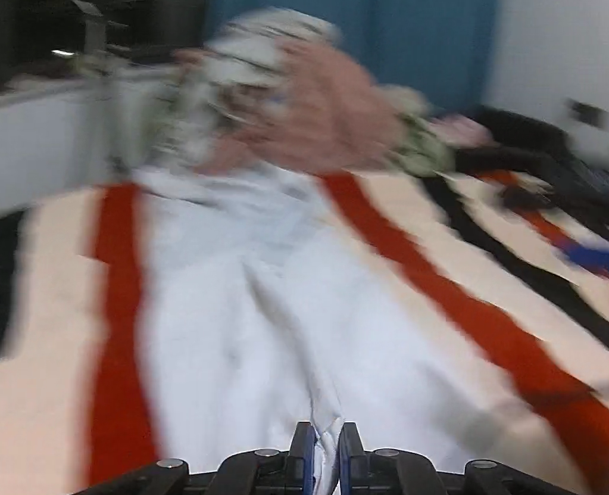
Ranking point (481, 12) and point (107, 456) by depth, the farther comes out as point (481, 12).
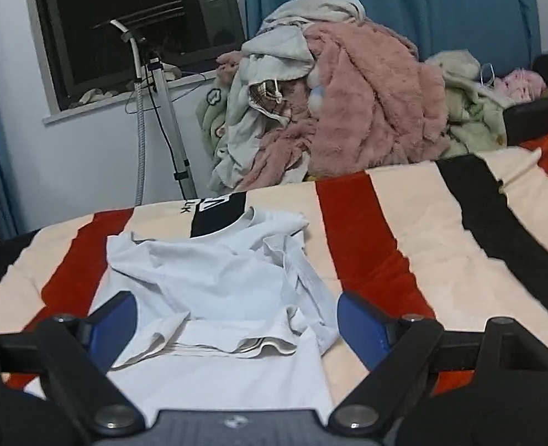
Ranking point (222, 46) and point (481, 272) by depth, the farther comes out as point (222, 46).
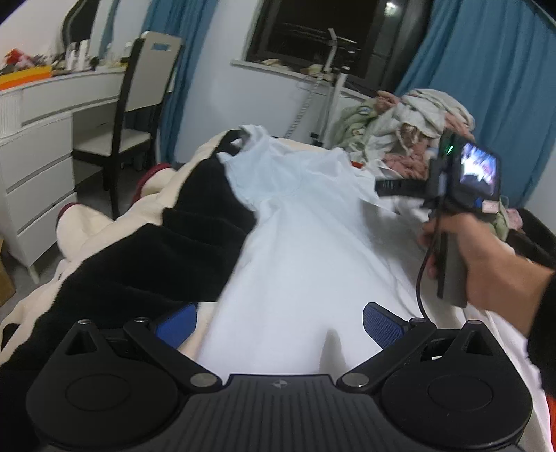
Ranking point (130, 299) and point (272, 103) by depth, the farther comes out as point (272, 103).
